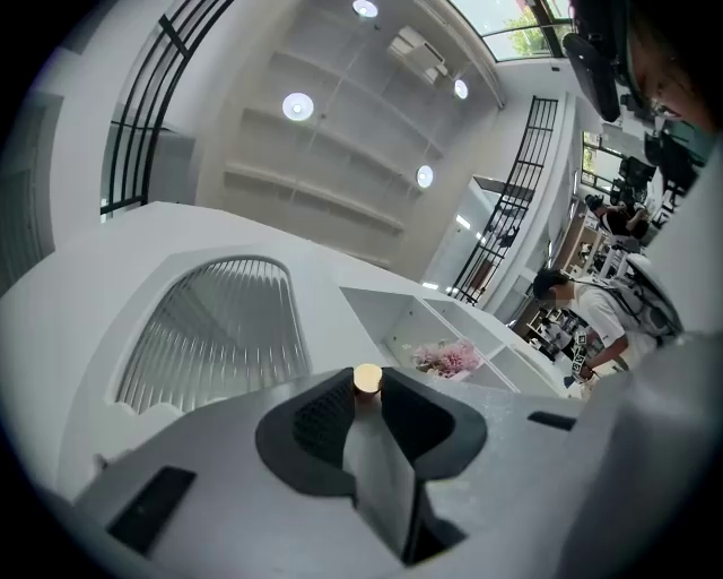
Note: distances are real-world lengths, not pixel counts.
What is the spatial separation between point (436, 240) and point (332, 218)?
3.23 meters

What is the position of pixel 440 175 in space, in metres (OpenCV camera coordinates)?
(2.415, -3.544, 4.678)

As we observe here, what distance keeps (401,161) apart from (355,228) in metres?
2.39

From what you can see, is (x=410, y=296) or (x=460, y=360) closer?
(x=460, y=360)

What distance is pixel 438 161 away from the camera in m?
4.54

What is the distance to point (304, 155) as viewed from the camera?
324.0 cm

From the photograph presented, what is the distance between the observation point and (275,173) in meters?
3.21

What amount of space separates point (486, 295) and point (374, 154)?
4.46 metres

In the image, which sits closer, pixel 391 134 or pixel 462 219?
pixel 391 134

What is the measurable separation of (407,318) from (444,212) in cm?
536.8

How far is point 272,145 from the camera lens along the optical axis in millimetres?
2838

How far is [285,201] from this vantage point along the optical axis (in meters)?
3.70

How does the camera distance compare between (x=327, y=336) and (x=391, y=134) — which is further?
(x=391, y=134)

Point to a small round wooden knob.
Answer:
(368, 378)

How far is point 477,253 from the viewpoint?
409.9 centimetres

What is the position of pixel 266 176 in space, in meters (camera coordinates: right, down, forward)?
(-2.239, -2.460, 3.149)

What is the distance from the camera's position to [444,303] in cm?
72.2

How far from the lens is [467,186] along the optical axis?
14.228ft

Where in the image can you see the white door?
[93,373]
